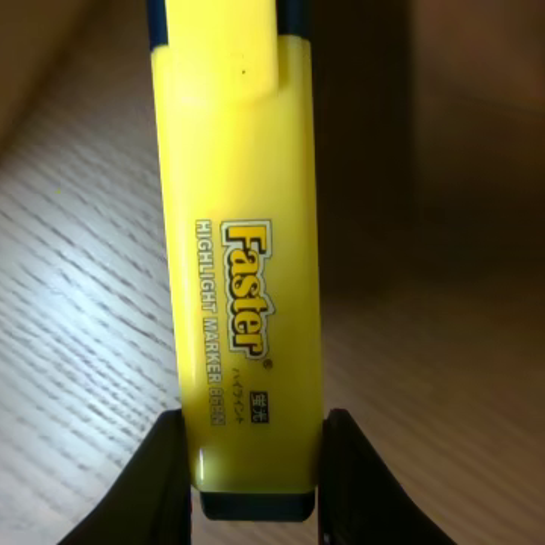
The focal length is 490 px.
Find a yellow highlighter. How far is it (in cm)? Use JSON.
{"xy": [229, 44], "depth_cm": 7.1}
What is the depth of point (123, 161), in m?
0.129
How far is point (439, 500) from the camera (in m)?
0.145
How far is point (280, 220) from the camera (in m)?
0.076
